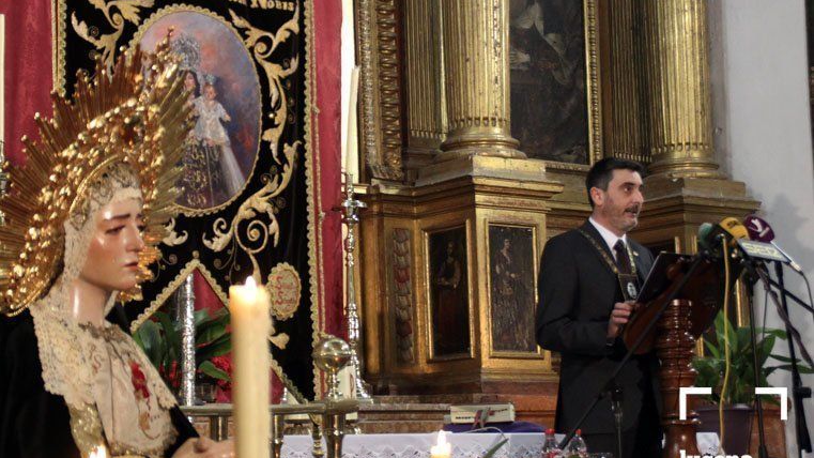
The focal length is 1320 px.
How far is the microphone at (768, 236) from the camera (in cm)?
432.0
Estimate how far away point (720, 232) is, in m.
3.93
